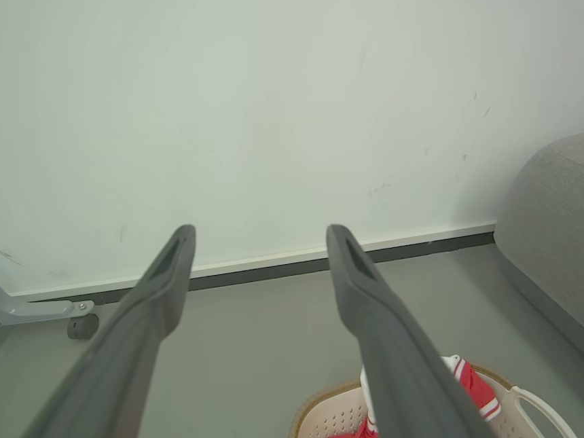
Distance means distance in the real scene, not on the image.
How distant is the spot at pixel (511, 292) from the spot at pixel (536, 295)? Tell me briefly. Estimated: 11.5 cm.
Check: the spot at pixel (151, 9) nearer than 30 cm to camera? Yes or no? No.
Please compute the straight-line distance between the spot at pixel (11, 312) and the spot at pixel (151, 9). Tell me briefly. Around 70.9 cm, point to point.
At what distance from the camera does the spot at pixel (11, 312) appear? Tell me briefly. 67.2 cm or so.
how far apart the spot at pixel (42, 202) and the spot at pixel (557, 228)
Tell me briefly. Approximately 96.5 cm.
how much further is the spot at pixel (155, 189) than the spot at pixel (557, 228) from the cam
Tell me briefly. By about 9.5 cm.
